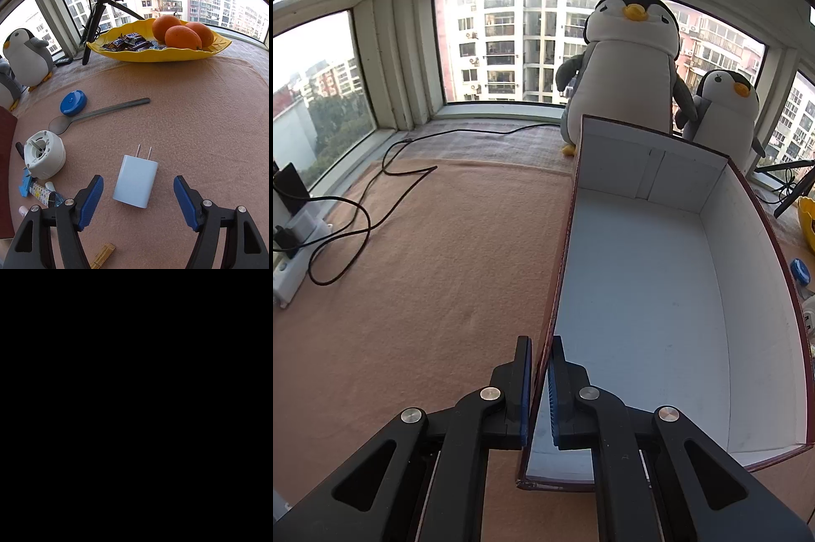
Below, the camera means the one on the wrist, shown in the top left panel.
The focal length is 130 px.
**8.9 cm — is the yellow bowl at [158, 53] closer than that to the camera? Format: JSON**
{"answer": false}

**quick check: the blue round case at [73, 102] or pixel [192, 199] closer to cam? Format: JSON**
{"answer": "pixel [192, 199]"}

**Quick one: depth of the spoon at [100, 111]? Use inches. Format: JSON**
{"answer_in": 7.1}

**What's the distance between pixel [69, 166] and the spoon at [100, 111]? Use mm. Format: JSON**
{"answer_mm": 89}

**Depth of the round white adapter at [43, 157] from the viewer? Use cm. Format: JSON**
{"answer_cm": 11.8}

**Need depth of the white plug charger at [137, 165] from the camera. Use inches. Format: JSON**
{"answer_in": 4.7}

